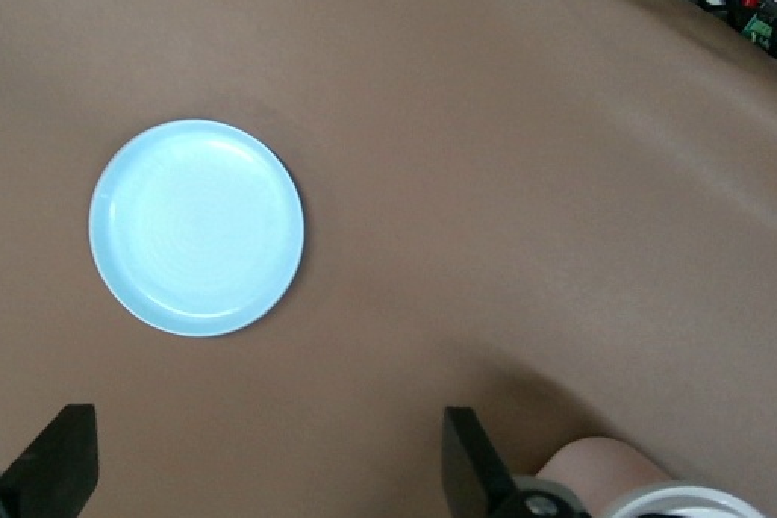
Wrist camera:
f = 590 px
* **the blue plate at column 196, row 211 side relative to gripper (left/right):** left
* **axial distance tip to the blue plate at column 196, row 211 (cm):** 35.2
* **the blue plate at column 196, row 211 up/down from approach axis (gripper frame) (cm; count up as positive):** 3.7
